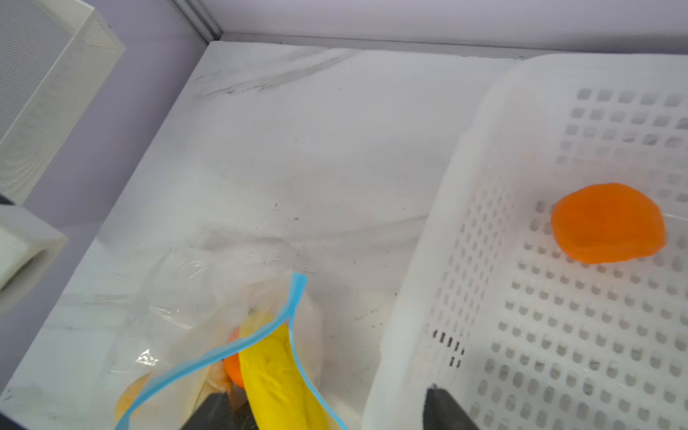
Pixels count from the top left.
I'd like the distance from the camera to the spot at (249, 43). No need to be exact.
~0.53 m.

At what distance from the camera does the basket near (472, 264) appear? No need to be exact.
~0.24 m.

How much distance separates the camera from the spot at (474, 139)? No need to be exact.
~0.22 m.

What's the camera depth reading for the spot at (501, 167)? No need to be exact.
~0.24 m.

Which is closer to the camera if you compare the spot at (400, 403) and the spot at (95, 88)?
The spot at (400, 403).

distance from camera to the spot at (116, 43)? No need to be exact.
~0.38 m.

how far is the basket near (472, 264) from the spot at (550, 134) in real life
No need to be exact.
~0.11 m.

